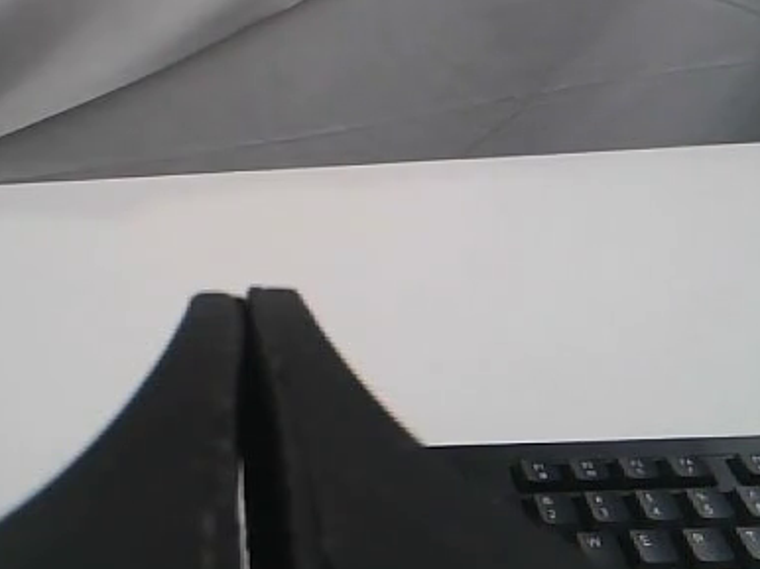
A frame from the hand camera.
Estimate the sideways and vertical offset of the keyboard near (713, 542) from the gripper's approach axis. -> 11.3 cm to the right, 10.1 cm down.
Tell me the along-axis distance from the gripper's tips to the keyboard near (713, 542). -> 8.6 cm.
